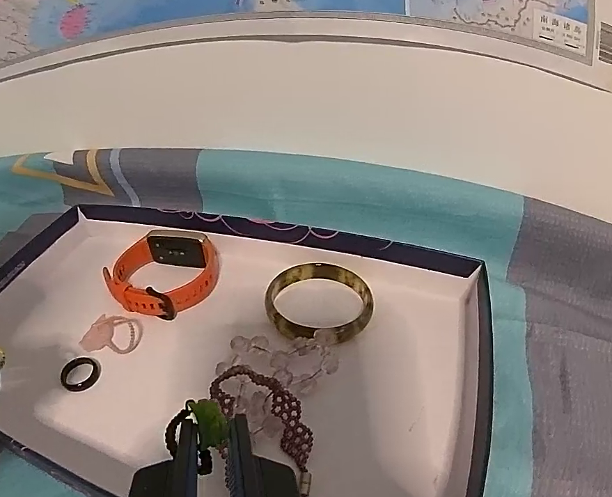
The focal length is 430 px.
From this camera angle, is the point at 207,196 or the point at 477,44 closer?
the point at 477,44

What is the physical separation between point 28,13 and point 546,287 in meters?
0.509

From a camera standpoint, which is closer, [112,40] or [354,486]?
[354,486]

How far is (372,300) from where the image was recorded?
0.785 feet

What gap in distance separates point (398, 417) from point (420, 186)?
0.573 feet

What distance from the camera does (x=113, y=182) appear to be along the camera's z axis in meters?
0.371

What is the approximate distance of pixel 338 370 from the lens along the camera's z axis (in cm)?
20.9

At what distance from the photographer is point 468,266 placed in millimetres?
242

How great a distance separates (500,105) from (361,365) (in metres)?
0.205

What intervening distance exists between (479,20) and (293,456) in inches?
11.25

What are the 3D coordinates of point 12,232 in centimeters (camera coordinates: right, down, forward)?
(-27.0, -2.5, 33.2)

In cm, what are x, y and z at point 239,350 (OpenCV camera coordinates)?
(-3.4, 5.4, 21.8)

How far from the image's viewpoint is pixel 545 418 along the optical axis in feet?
0.604

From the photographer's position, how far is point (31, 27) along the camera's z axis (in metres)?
0.318

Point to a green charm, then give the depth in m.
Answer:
(212,421), 0.110 m

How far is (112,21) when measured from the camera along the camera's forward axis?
30.5cm

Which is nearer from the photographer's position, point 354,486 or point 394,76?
point 354,486

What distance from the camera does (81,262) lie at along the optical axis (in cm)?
28.6
